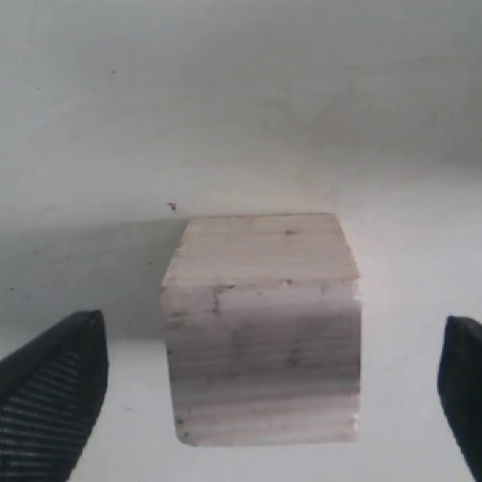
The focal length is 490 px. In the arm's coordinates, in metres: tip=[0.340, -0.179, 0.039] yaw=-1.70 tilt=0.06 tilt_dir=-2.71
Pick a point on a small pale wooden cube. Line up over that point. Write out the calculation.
Small pale wooden cube: at (261, 305)
Where the gripper would land: (280, 343)
Gap right in the image: about -0.005 m
Gap up in the image: about 0.009 m
Image right, in the arm's axes = (cos(yaw), sin(yaw)) = (cos(-1.70), sin(-1.70)) = (-0.129, -0.992)
Image up, in the arm's axes = (-sin(yaw), cos(yaw)) = (0.992, -0.129)
Move = gap right * image right + gap up * image up = -0.005 * (-0.129, -0.992) + 0.009 * (0.992, -0.129) = (0.010, 0.004) m
New position = tip + move = (0.340, -0.179) + (0.010, 0.004) = (0.350, -0.175) m
Length of the move = sqrt(0.010^2 + 0.004^2) = 0.011 m
Already lined up (within 0.02 m)? 0.011 < 0.02, so yes
